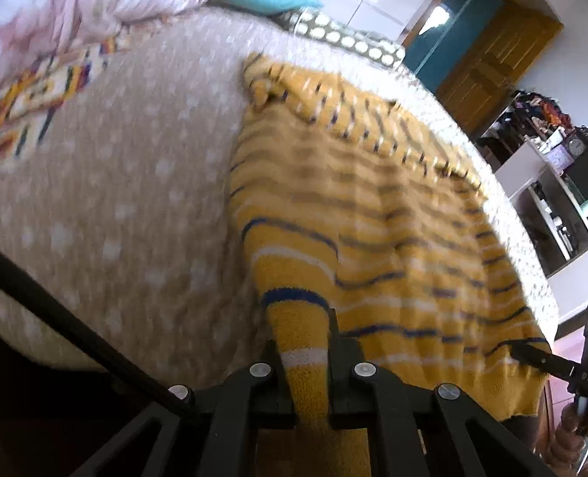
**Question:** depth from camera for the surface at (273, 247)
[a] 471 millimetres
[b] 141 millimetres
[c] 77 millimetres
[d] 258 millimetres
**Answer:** b

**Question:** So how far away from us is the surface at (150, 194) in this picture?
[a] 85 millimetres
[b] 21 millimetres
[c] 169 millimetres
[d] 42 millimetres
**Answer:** c

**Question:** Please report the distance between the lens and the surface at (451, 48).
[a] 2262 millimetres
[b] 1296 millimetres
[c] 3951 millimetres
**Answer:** a

